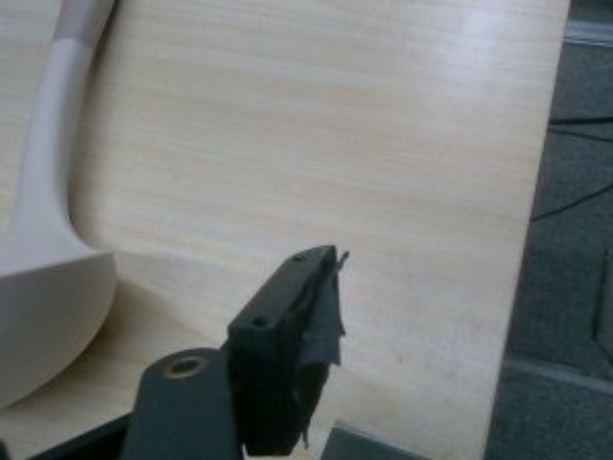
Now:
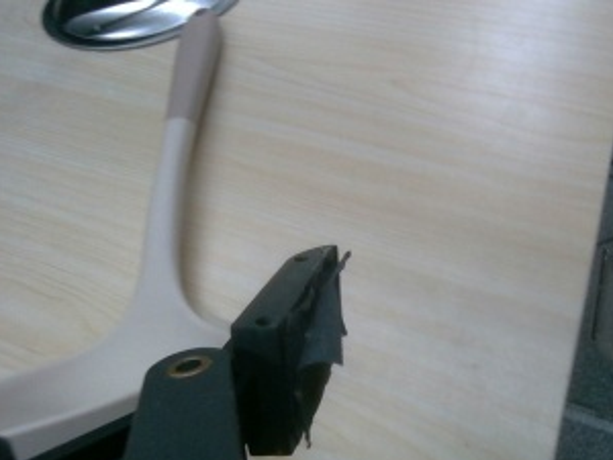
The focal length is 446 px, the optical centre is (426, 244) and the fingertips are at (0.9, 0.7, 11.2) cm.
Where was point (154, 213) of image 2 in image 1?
[36, 142]
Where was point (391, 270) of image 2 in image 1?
[316, 186]
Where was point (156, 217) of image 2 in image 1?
[39, 147]
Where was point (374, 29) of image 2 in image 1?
out of view
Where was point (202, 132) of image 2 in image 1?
[102, 60]
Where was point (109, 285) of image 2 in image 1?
out of view
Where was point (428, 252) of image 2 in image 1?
[358, 164]
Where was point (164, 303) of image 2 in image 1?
[46, 237]
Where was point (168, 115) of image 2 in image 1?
[55, 36]
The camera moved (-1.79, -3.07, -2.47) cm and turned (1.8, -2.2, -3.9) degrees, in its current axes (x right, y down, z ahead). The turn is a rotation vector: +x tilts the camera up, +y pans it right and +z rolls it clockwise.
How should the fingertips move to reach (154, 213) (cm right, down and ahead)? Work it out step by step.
In image 1: (36, 142)
Lens distortion: small
Without the rotation = (36, 142) rotated by (-1.8, 2.2, 3.9) degrees = (75, 135)
Disparity in x = 75 - 154 = -79 px
Pixels from centre = 75 - 426 = -351 px
Depth = (focal length * move right - pixels from centre * move ahead) / disparity = (446 * (-1.79) - (-351) * (-2.47)) / (-79) = (-798.34 - 866.97) / (-79) = -1665.31 / (-79) = 21.1 cm
Right of the camera = (x - centre x) * depth / focal length = (154 - 426) * 21.1 / 446 = -12.9 cm
Down from the camera = (y - centre y) * depth / focal length = (213 - 244) * 21.1 / 446 = -1.5 cm
From the fingertips = (right, down, depth) - fingertips = (-12.9, -1.5, 21.1) - (0.9, 0.7, 11.2) = (-13.8, -2.2, 9.9) cm
Would closing now pinch that exact spot? no
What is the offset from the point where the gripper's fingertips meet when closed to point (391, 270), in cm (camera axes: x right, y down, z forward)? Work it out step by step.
In image 1: (316, 186)
Lens distortion: small
Without the rotation = (316, 186) rotated by (-1.8, 2.2, 3.9) degrees = (338, 194)
Disparity in y = 194 - 270 = -76 px
Pixels from centre = 194 - 244 = -50 px
Depth = (focal length * move down - pixels from centre * move ahead) / disparity = (446 * (-3.07) - (-50) * (-2.47)) / (-76) = (-1369.22 - 123.5) / (-76) = -1492.72 / (-76) = 19.6 cm
Right of the camera = (x - centre x) * depth / focal length = (391 - 426) * 19.6 / 446 = -1.5 cm
Down from the camera = (y - centre y) * depth / focal length = (270 - 244) * 19.6 / 446 = 1.1 cm
From the fingertips = (right, down, depth) - fingertips = (-1.5, 1.1, 19.6) - (0.9, 0.7, 11.2) = (-2.4, 0.4, 8.4) cm
Would closing now pinch that exact spot? no
